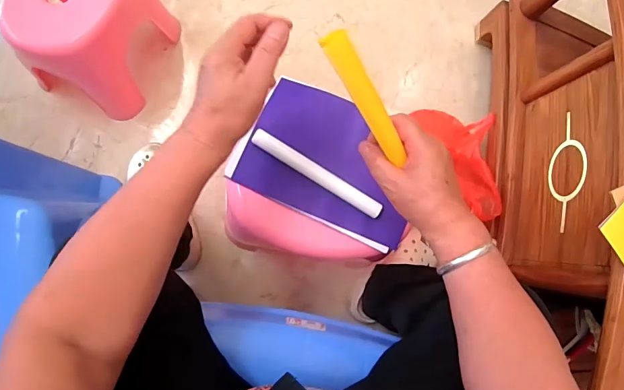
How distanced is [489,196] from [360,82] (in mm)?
458

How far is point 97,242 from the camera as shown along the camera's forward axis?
288 millimetres

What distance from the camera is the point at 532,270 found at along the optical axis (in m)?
0.614

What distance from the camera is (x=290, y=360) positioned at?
1.629 feet

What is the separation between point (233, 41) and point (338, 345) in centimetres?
40.0

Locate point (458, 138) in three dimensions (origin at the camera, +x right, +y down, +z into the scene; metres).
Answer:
(0.308, -0.118, 0.828)

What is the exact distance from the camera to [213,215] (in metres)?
0.884

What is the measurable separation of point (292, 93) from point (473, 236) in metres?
0.355

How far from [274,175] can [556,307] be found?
2.117 feet

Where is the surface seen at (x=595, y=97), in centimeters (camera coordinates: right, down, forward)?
(43.4, -14.9, 51.5)

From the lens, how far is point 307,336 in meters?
0.529

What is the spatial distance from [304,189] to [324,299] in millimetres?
373

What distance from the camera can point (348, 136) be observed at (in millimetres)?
592

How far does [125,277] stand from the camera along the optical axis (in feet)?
0.965

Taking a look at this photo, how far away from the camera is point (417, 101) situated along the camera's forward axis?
0.951 meters

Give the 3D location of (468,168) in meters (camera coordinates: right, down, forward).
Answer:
(0.314, -0.052, 0.793)

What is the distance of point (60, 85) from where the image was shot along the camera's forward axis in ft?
3.167
